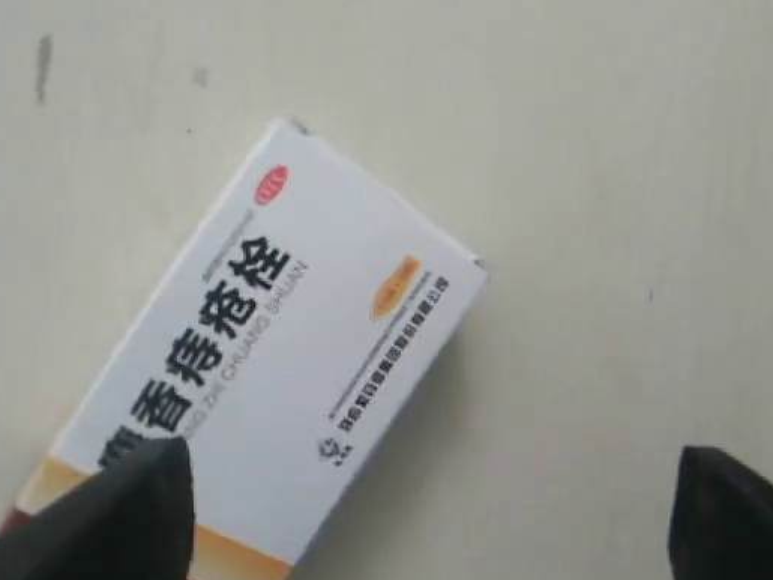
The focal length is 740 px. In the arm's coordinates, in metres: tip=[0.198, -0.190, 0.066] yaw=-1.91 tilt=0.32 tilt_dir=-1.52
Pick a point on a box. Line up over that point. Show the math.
Box: at (309, 302)
Spot straight below the gripper: (380, 394)
Offset right in the picture: about -0.015 m
Offset up in the picture: about 0.022 m
Picture right, in the arm's axes = (cos(yaw), sin(yaw)) = (cos(-1.91), sin(-1.91)) = (-0.333, -0.943)
Picture up, in the arm's axes = (-sin(yaw), cos(yaw)) = (0.943, -0.333)
Move = offset right * picture right + offset up * picture up = -0.015 * (-0.333, -0.943) + 0.022 * (0.943, -0.333) = (0.026, 0.007) m
Target = tip + move = (0.198, -0.190) + (0.026, 0.007) = (0.224, -0.183) m
Distance to move = sqrt(0.026^2 + 0.007^2) = 0.027 m
Lined up to begin with (within 0.02 m)? 0.027 >= 0.02, so no
